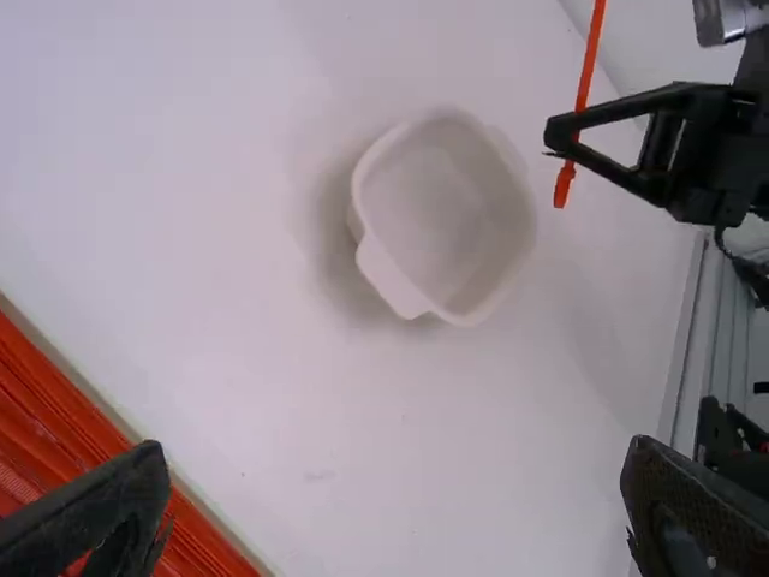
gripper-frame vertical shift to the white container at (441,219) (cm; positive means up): -5
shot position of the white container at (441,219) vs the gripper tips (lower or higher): higher
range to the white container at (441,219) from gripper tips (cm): 32
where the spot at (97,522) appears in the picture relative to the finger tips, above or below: below
